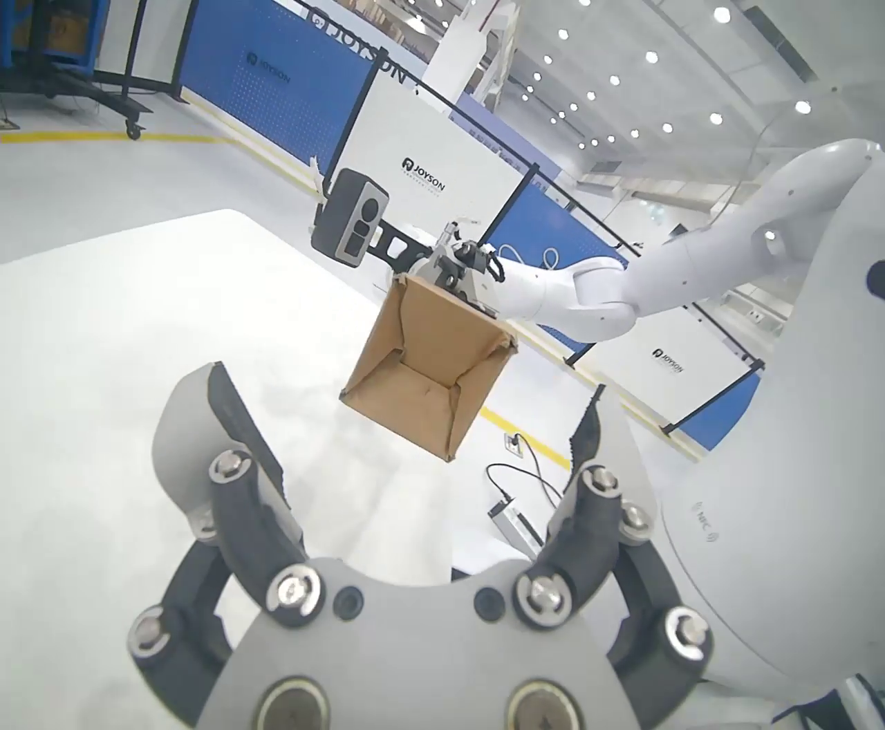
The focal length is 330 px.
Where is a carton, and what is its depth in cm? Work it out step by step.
Location: (429, 374)
Edge pixels: (391, 431), (463, 301)
Span in the image = √((463 - 391)² + (431 - 301)²) = 149 px
Actual span ≈ 8.9 cm
Distance = focal length × actual span / span in the image = 330 × 8.9 / 149 = 19.7 cm
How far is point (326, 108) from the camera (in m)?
2.555
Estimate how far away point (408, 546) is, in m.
0.378
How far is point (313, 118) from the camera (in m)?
2.611
